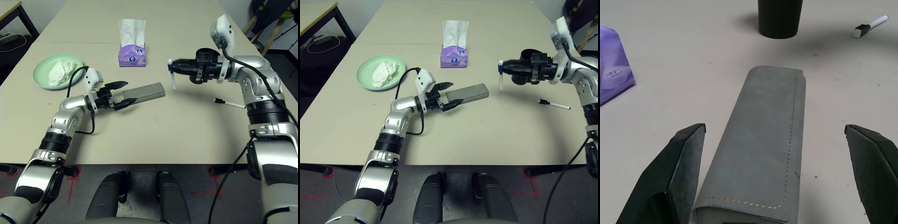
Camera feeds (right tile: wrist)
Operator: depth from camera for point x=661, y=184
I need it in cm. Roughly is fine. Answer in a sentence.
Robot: Along the camera's viewing axis, point x=661, y=184 is 8 cm out.
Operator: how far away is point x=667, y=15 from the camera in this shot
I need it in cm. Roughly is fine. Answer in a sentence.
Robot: In camera coordinates, point x=667, y=15 has a depth of 44 cm.
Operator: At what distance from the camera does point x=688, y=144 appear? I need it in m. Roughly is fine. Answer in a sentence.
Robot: From the lens, point x=688, y=144 is about 0.10 m away.
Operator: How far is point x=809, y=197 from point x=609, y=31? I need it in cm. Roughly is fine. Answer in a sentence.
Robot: The distance separating point x=809, y=197 and point x=609, y=31 is roughly 23 cm.
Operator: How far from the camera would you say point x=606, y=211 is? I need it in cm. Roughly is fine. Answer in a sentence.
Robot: The camera sees point x=606, y=211 at a depth of 16 cm.
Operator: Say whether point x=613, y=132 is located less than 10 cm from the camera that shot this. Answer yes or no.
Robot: No
